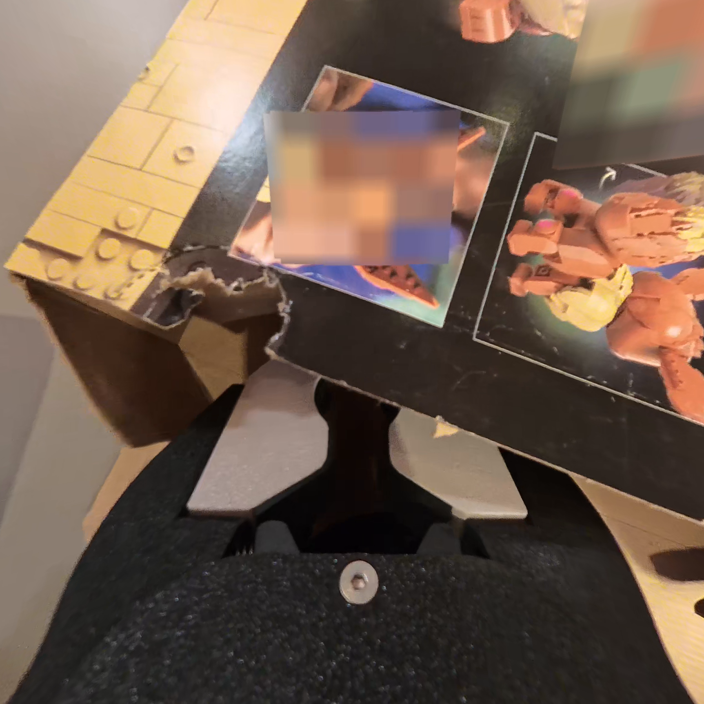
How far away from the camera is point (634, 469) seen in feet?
0.196

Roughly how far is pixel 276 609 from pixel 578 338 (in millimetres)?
71

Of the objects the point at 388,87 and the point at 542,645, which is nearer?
the point at 542,645

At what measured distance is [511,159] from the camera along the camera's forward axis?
0.246 feet

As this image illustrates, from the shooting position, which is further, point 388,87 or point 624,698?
point 388,87

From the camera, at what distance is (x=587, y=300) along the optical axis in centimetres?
6.7

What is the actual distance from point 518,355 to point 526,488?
0.028 meters

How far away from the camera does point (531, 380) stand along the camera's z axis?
63 millimetres

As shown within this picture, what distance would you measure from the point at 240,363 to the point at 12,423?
96 mm

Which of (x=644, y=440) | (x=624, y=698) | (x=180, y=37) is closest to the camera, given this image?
(x=624, y=698)

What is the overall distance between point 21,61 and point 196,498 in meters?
0.260

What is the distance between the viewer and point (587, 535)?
0.060 m

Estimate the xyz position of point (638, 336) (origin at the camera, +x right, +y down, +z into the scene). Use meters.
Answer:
(0.058, -0.003, 0.065)

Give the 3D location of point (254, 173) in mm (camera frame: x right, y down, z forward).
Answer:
(-22, -40, 74)

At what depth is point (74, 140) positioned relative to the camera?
17.0 cm

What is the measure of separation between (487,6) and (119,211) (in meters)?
0.105

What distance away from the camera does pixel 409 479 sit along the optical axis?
6.9 cm

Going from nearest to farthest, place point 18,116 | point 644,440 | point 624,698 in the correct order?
point 624,698 < point 644,440 < point 18,116

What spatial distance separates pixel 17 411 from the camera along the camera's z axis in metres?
0.141

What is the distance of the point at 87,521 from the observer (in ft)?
0.425

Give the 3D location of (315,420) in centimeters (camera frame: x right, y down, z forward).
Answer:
(-0.9, 1.8, 8.4)

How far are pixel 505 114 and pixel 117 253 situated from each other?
3.68 inches

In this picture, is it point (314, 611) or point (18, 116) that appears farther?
point (18, 116)
